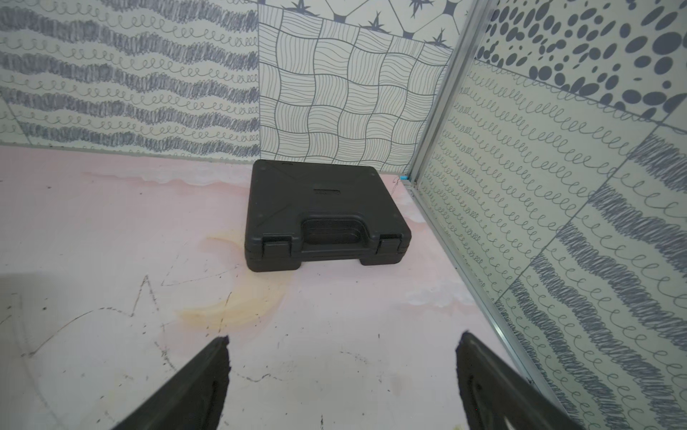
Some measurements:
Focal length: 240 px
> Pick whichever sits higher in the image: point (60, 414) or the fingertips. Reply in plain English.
In the image, the fingertips appear higher than point (60, 414).
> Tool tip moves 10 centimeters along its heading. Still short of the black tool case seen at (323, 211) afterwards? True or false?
true
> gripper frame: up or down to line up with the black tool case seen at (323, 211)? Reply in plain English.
It's down in the gripper's frame.
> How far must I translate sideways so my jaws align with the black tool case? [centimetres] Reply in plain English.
It comes to 2.7 centimeters to the left.
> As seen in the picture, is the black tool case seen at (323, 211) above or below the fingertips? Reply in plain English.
The black tool case seen at (323, 211) appears above the fingertips in the picture.
